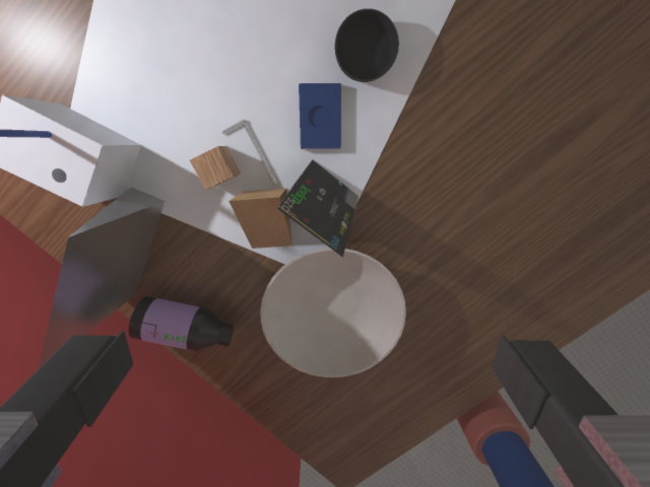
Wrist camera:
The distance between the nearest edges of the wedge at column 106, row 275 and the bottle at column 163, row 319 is 18 millimeters.
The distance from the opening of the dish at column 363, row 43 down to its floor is 24 millimeters.
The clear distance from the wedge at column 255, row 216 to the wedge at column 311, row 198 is 6 millimeters.
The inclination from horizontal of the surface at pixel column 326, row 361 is 52 deg.
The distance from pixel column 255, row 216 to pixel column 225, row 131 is 111 millimeters.
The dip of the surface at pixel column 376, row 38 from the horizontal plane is 0 deg.
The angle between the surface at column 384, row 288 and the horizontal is 46 deg.
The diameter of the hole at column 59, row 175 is 15 millimeters.
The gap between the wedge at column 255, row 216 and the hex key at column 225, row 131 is 6 millimeters.
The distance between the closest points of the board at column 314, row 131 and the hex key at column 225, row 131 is 45 millimeters.
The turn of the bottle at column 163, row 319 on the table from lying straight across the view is 14 deg.
